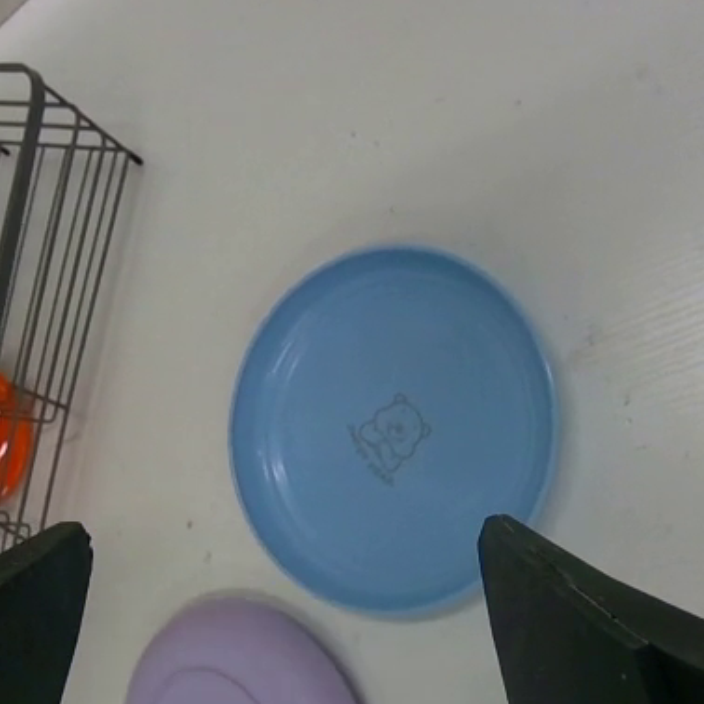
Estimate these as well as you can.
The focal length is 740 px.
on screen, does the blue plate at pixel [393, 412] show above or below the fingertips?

above

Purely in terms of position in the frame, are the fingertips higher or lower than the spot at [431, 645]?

higher

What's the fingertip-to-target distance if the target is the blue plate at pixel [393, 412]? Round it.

0.26 metres

